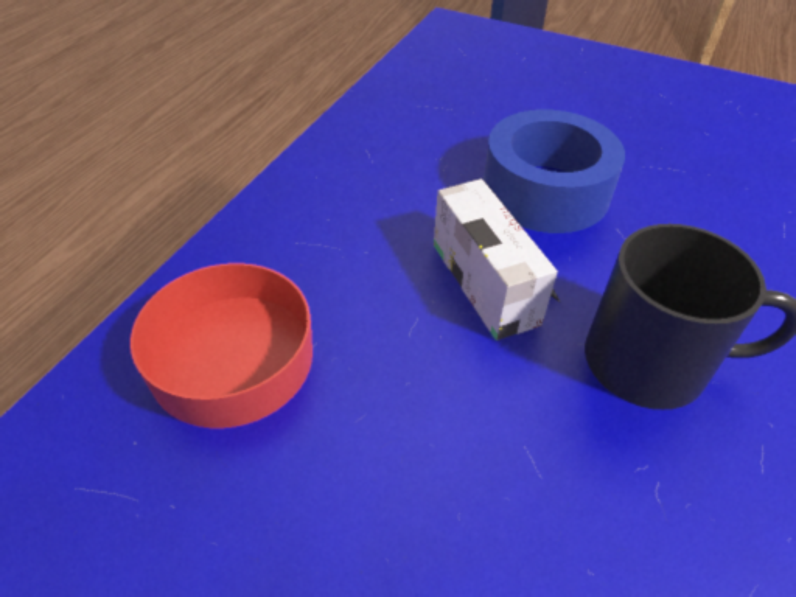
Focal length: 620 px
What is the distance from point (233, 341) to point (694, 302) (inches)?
12.6
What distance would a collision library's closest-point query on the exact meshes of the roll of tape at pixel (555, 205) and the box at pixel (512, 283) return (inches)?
1.4
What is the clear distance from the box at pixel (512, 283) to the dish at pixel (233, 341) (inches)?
4.7
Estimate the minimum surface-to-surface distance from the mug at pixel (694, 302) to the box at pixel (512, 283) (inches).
1.3
